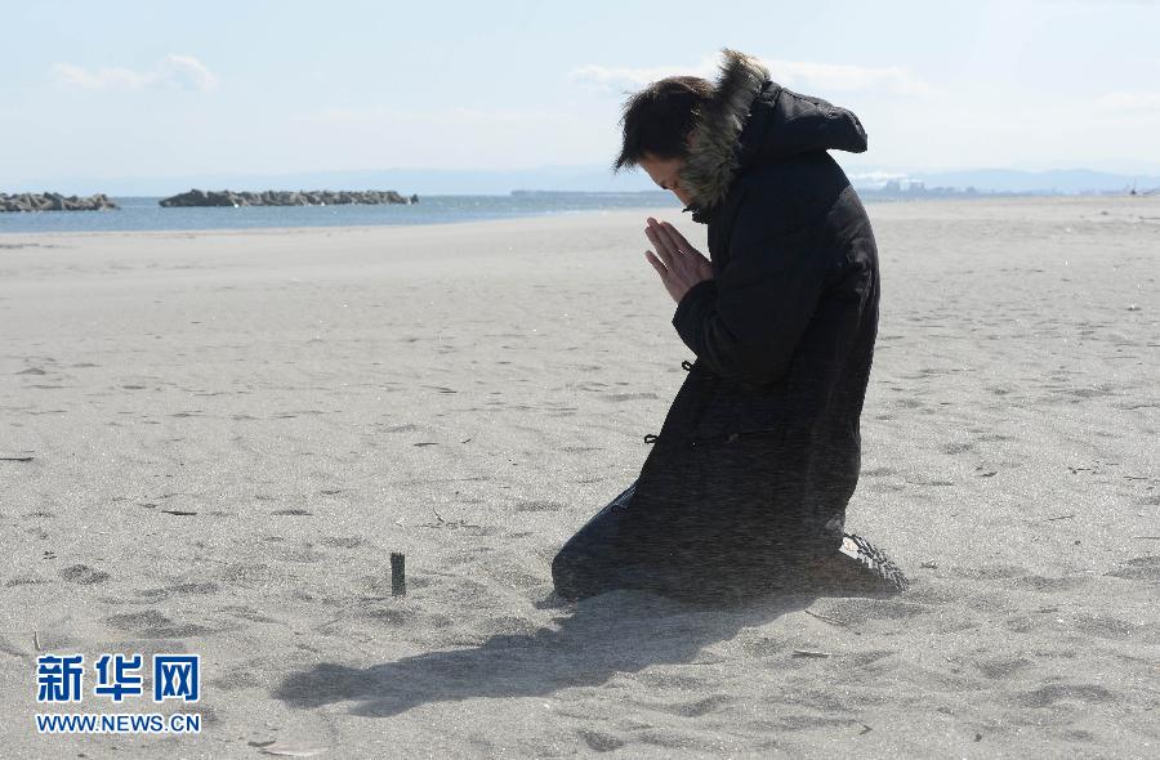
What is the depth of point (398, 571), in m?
3.945
